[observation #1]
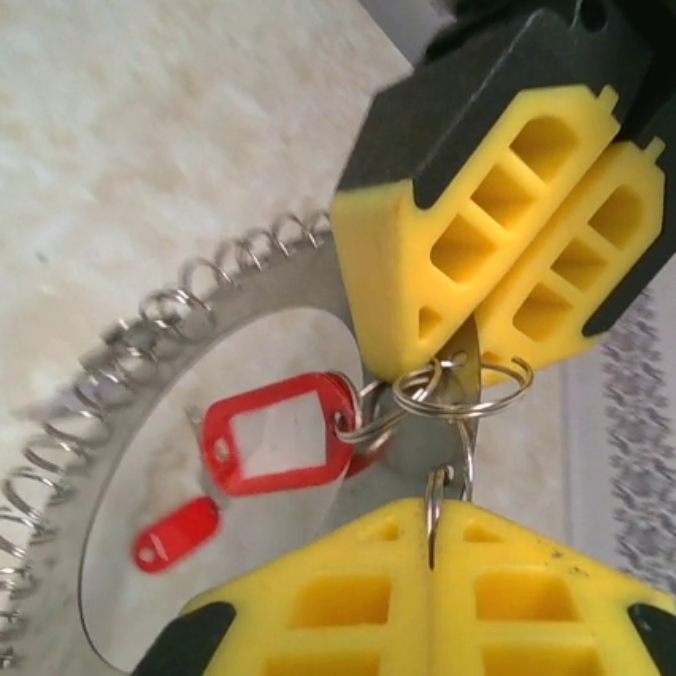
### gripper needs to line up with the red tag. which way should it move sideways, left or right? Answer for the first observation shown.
left

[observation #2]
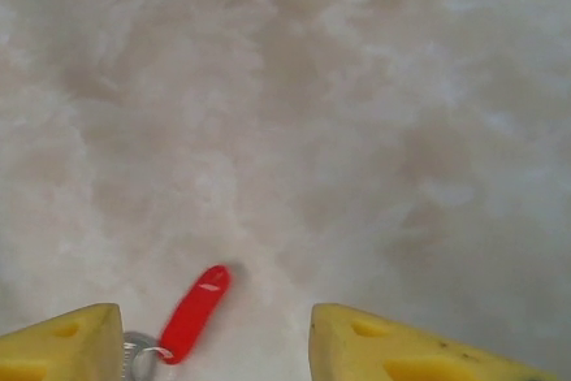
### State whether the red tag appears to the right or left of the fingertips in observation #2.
left

